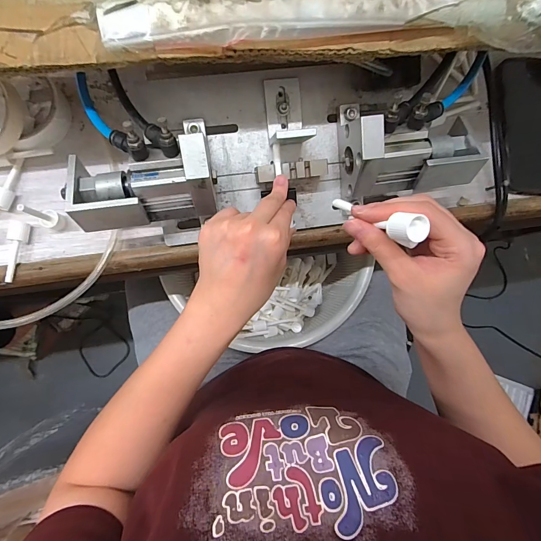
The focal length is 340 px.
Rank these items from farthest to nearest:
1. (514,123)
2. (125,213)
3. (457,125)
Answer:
(514,123)
(457,125)
(125,213)

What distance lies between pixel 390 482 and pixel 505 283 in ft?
4.22

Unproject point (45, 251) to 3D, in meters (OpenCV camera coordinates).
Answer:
(-0.247, -0.021, 0.372)

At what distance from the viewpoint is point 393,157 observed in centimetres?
30.7

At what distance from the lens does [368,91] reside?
0.35 metres

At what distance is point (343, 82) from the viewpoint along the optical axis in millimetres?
346

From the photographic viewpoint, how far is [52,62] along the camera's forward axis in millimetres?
248

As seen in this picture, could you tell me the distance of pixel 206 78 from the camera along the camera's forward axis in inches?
13.35

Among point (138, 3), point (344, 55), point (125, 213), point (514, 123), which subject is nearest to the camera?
point (138, 3)

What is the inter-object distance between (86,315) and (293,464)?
986 millimetres

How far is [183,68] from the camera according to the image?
337mm

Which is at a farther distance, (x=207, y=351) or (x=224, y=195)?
(x=224, y=195)

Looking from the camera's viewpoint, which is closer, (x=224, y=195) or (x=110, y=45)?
(x=110, y=45)

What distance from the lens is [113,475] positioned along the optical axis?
275 mm

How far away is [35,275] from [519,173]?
659 mm

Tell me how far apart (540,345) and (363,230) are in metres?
1.27

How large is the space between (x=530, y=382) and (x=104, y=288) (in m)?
1.45

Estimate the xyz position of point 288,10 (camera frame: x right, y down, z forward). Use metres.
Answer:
(0.013, -0.188, 0.246)

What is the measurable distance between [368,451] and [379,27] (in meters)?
0.30

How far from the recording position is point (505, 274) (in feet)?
4.00

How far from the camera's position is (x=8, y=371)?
105.7cm

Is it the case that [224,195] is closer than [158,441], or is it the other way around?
[158,441]

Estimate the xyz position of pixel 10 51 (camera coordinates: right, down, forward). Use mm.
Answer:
(-187, -157, 245)
